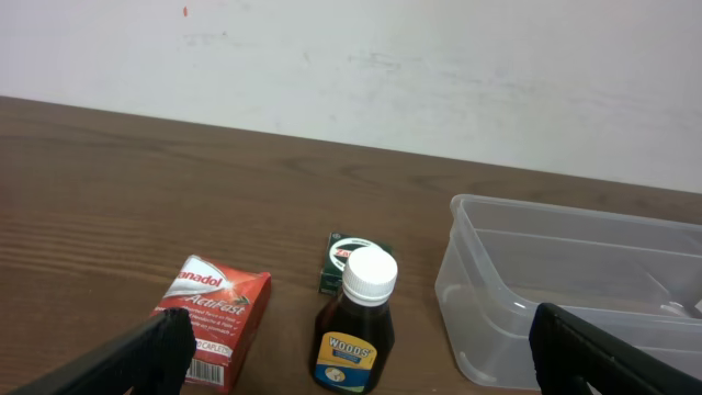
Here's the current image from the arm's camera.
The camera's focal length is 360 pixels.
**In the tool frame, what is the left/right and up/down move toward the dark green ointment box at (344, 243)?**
The in-plane displacement from the gripper axis to the dark green ointment box at (344, 243) amounts to 9 mm left and 118 mm down.

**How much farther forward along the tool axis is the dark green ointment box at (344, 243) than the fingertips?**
The dark green ointment box at (344, 243) is 219 mm ahead.

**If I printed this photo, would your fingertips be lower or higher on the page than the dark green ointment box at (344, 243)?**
The fingertips are lower in the photo.

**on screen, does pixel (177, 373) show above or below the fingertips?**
Pixel (177, 373) appears below the fingertips in the picture.

